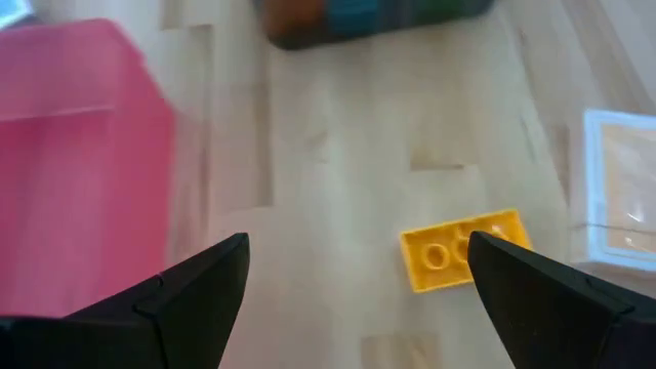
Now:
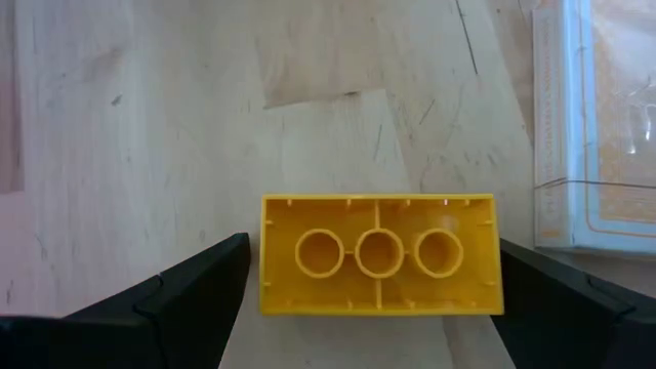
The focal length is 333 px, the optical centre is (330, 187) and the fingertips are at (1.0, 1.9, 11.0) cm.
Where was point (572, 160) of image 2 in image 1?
[590, 212]
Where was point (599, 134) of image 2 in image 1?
[607, 201]
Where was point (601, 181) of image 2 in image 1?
[608, 226]
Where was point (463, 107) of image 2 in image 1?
[525, 180]
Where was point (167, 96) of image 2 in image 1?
[354, 161]
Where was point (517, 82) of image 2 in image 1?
[558, 167]
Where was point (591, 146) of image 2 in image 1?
[602, 206]
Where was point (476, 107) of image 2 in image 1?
[533, 180]
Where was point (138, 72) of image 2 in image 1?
[337, 146]
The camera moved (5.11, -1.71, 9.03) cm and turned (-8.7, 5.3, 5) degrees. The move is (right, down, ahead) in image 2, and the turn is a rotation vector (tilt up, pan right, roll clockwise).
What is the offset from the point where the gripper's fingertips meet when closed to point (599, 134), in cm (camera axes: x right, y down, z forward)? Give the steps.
In image 1: (607, 201)
Lens distortion: too large to triangulate
Depth by eye ≈ 9.6 cm
Right of the camera = (x - centre x) · depth / focal length = (599 - 330) · 9.6 / 333 = 7.8 cm
Down from the camera = (y - centre y) · depth / focal length = (134 - 187) · 9.6 / 333 = -1.5 cm
Offset = (right, down, depth) - fingertips = (7.8, -1.5, 9.6) - (1.0, 1.9, 11.0) = (6.8, -3.4, -1.4) cm
Between the fingers? no
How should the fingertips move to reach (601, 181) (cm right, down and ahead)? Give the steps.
In image 1: (608, 226)
Lens distortion: small
Without the rotation = (608, 226) rotated by (8.7, -5.3, -5) degrees = (559, 153)
Shift in x = 559 - 601 = -42 px
Pixels from centre = 559 - 330 = 229 px
Depth = (focal length · move right - pixels from centre · move ahead) / shift = (333 · 5.11 - 229 · 9.03) / (-42) = (1701.63 - 2067.87) / (-42) = -366.24 / (-42) = 8.7 cm
Right of the camera = (x - centre x) · depth / focal length = (601 - 330) · 8.7 / 333 = 7.1 cm
Down from the camera = (y - centre y) · depth / focal length = (181 - 187) · 8.7 / 333 = -0.2 cm
Offset = (right, down, depth) - fingertips = (7.1, -0.2, 8.7) - (1.0, 1.9, 11.0) = (6.1, -2.1, -2.3) cm
Between the fingers? no
